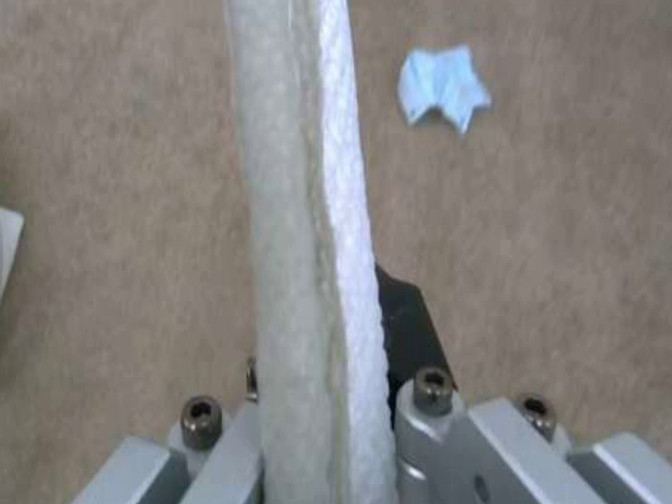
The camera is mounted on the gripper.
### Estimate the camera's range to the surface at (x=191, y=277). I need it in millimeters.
445 millimeters.

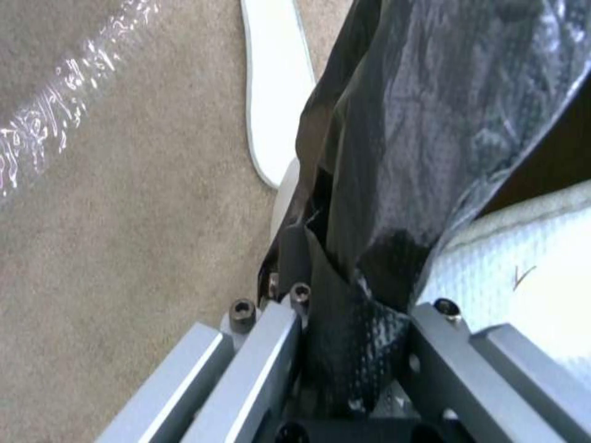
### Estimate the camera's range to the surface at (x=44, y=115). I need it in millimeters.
316 millimeters.

